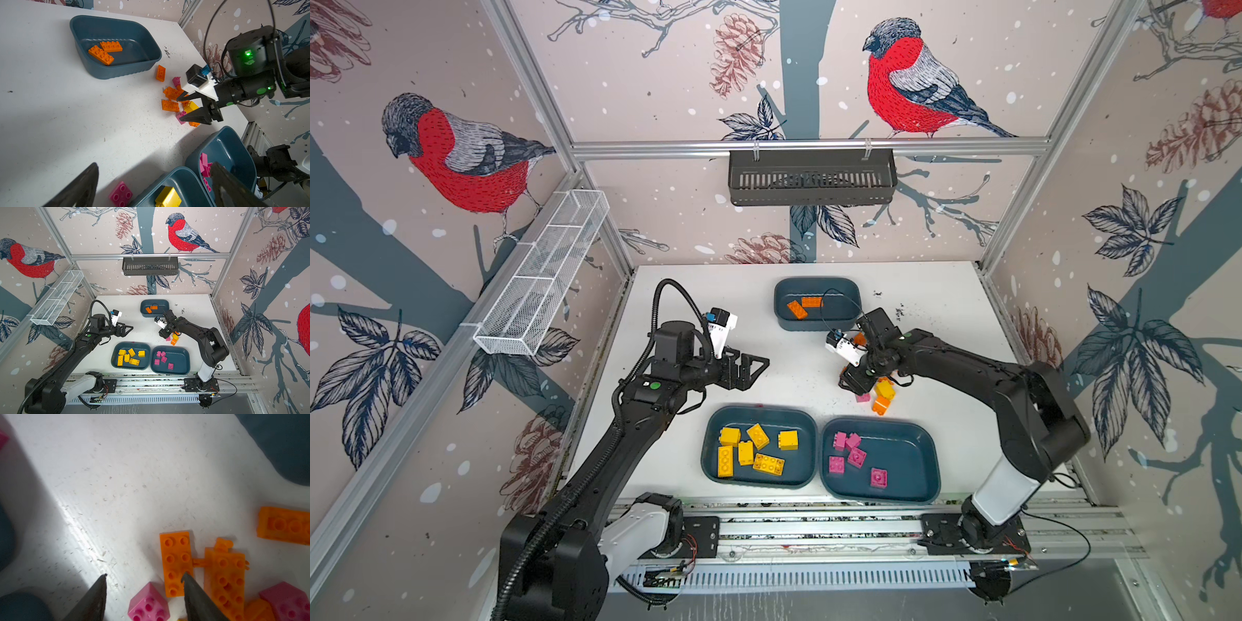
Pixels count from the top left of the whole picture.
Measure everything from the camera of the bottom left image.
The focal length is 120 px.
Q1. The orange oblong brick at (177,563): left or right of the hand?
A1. Right.

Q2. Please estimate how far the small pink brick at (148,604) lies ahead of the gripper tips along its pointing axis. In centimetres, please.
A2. 1.0 centimeters.

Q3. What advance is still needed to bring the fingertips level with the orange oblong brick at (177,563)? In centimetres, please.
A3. 3.3 centimeters.

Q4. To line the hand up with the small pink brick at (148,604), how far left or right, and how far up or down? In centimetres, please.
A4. Right: 0.4 centimeters and down: 4.9 centimeters.

